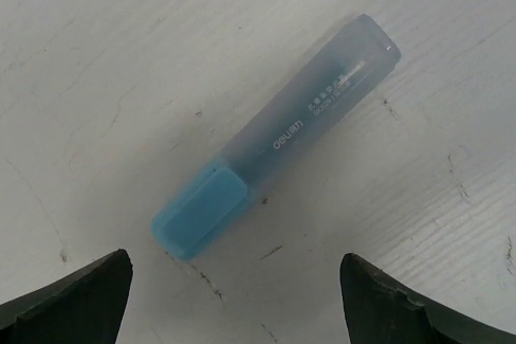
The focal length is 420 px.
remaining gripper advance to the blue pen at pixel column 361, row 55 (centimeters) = 6.5
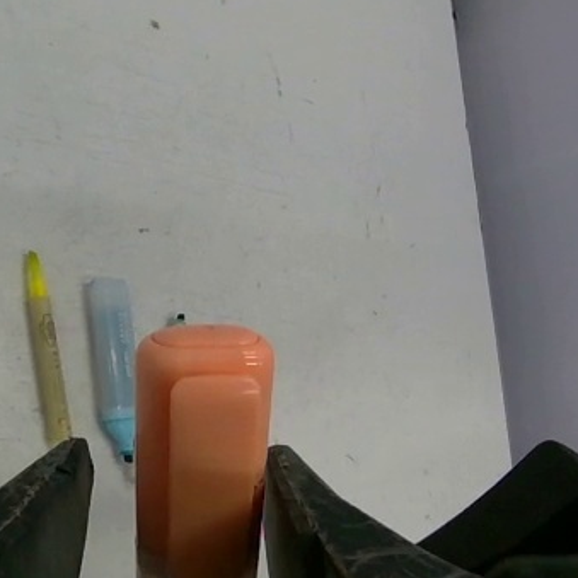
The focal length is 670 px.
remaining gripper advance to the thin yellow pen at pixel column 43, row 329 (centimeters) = 15.9
